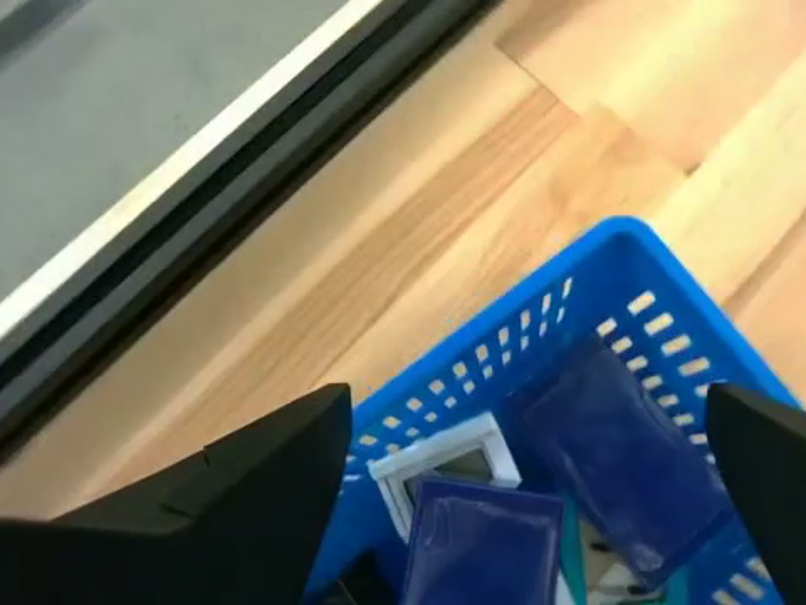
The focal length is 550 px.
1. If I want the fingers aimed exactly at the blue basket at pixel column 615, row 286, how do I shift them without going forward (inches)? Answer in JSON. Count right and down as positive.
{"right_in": 1.0, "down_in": -0.4}
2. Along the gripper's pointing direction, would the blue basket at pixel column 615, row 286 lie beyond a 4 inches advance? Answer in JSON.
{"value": false}
